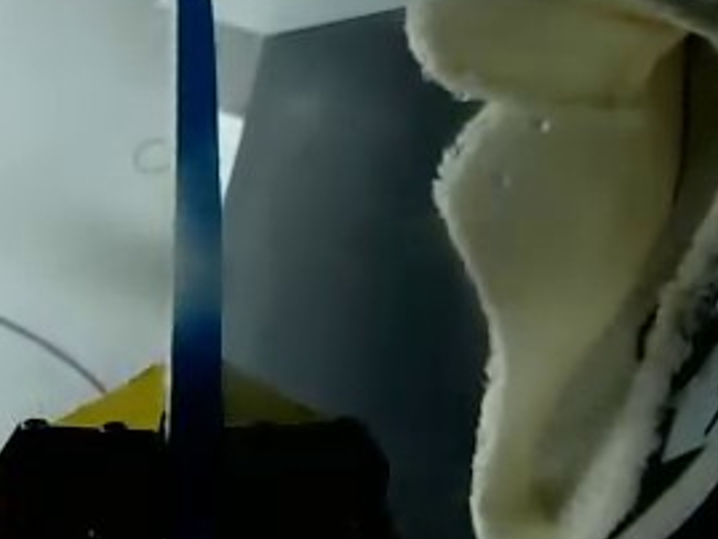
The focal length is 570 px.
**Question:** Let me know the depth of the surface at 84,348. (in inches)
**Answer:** It's about 59.8 in away.

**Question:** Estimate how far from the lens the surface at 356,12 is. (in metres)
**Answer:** Maybe 0.419 m.

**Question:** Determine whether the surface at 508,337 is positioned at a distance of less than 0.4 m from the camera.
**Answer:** Yes

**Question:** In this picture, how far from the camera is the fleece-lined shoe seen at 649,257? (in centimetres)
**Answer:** About 16.6 cm from the camera.

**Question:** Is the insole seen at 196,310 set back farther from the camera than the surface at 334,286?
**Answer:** No

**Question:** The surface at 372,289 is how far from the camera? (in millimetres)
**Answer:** The depth is 370 mm.

